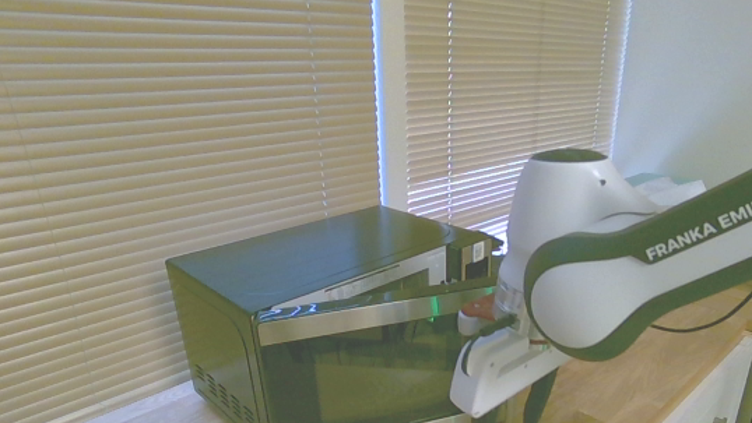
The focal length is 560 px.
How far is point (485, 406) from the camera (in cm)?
56.0
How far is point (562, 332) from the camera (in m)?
0.412
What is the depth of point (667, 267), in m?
0.364
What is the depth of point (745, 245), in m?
0.337
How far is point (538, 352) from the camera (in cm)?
59.7
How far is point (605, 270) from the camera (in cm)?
38.5
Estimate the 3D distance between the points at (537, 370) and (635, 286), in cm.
24.7
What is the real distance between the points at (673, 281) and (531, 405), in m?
0.349
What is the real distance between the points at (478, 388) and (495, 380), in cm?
2.4
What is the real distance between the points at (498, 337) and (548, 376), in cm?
13.6
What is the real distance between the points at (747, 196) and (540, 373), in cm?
32.6
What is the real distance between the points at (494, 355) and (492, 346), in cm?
0.9
